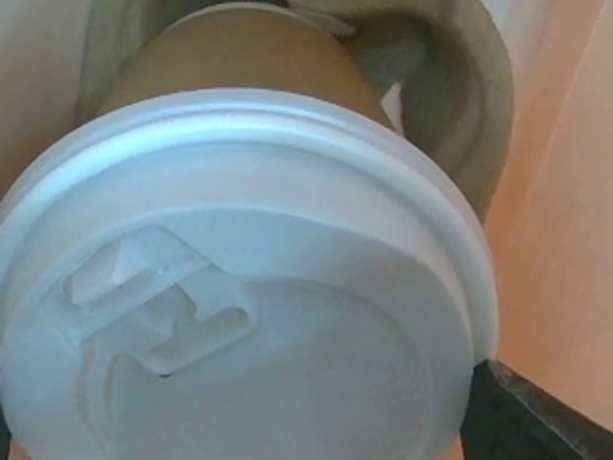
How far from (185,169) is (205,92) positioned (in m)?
0.013

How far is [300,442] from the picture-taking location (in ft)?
0.478

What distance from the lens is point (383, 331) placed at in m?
0.136

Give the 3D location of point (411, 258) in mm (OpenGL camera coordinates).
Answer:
(15, -4, -130)

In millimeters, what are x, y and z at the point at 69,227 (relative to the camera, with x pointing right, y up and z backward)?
(-35, 0, -127)

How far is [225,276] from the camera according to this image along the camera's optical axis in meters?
0.131

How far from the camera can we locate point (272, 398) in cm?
14.2

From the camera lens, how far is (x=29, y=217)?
13.2 centimetres

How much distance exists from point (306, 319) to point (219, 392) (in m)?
0.020

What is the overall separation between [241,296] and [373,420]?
31mm

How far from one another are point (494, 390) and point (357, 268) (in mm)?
26

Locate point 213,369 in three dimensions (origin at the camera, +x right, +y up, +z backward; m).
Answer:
(-0.015, -0.022, -0.139)

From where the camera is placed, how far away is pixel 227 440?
0.145 metres

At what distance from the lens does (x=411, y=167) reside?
13.4 centimetres

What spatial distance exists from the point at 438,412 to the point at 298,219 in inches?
1.63

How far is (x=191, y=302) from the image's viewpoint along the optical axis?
0.436ft

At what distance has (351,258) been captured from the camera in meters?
0.129
